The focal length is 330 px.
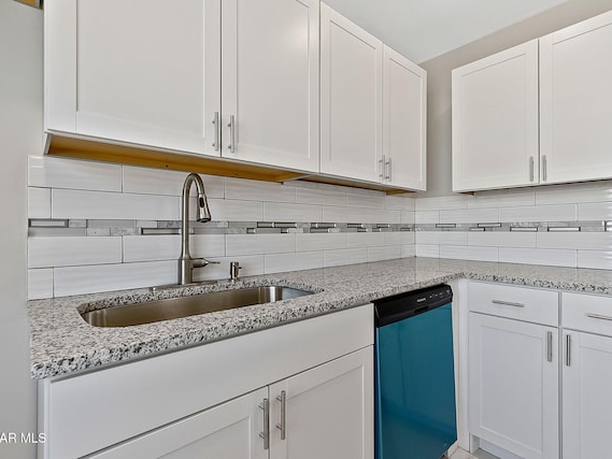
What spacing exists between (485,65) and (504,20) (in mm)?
407

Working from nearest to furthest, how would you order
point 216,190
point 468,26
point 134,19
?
point 134,19, point 216,190, point 468,26

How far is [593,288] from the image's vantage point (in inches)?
52.4

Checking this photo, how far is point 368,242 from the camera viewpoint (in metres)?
2.23

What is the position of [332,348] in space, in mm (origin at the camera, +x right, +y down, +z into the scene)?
(91, 399, 1113)

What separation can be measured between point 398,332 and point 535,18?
2.15m

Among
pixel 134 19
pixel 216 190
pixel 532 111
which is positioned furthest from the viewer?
pixel 532 111

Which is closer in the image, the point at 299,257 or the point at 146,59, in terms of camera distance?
the point at 146,59

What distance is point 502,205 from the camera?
7.09 ft

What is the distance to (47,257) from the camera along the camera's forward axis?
1.14m

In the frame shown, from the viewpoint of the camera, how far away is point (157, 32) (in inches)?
42.2

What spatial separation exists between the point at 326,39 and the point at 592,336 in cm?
172

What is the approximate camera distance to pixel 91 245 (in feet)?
4.00

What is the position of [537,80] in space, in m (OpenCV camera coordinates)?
(1.26, -0.81, 1.78)

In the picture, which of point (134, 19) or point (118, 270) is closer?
point (134, 19)

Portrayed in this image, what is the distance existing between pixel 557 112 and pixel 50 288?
2.39 m

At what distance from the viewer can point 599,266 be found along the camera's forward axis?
5.89 ft

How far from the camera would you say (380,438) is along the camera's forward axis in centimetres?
124

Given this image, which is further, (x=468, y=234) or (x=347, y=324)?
(x=468, y=234)

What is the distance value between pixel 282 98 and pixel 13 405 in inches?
55.8

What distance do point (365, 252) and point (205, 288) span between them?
3.84 feet

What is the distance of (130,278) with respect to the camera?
1298 mm

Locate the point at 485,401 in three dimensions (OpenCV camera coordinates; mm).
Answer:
(903, 864, 1652)
